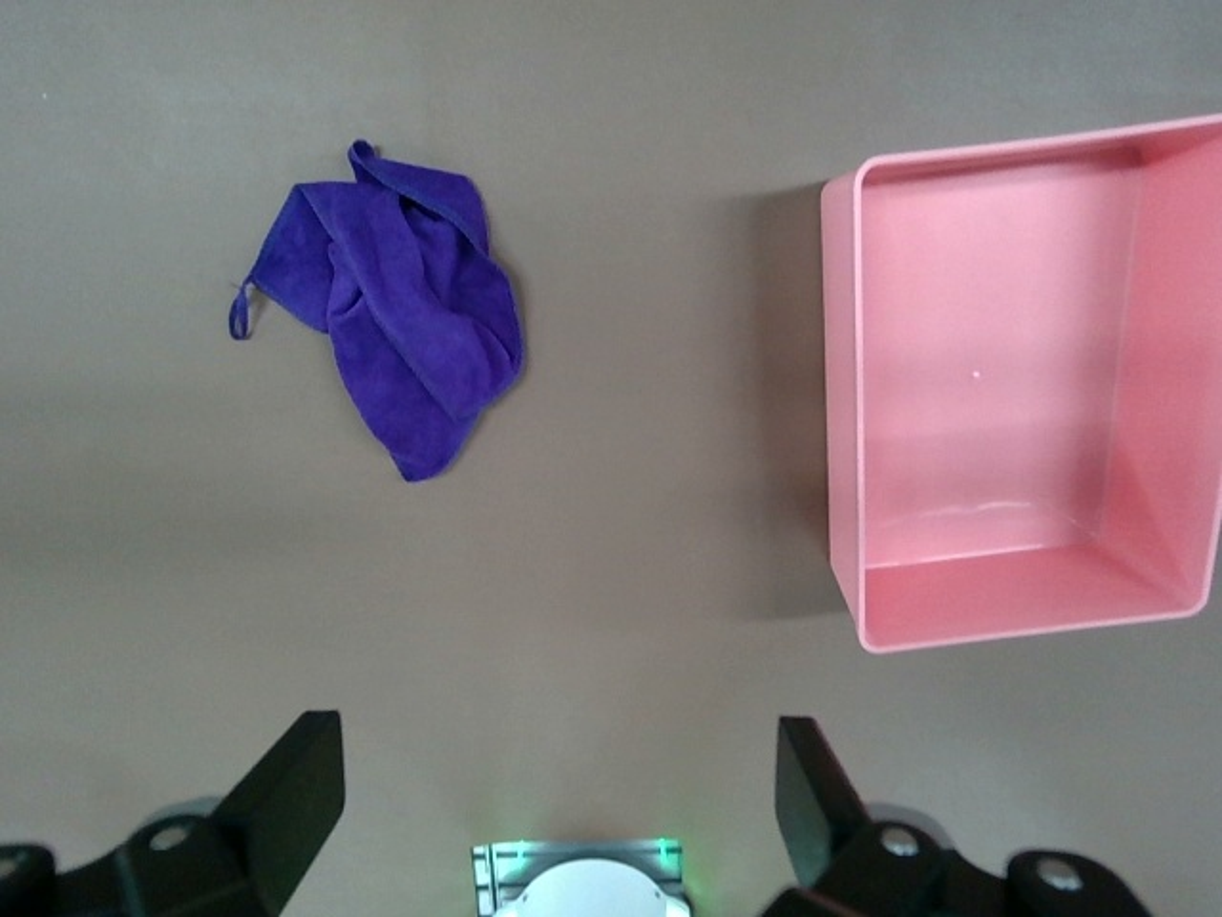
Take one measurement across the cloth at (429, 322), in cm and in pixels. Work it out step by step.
Physical span ≈ 19.2 cm
Endpoints: (285, 204), (508, 387)
Apparent span = √((508 - 285)² + (387 - 204)²) = 288 px
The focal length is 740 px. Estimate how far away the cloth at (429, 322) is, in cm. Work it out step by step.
Distance from the camera = focal length · physical span / apparent span = 740 · 19.2 / 288 = 49.3 cm
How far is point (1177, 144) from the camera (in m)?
0.460
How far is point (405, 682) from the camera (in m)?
0.624
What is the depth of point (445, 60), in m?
0.474
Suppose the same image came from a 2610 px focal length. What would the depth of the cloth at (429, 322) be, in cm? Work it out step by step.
Distance from the camera = focal length · physical span / apparent span = 2610 · 19.2 / 288 = 174.0 cm
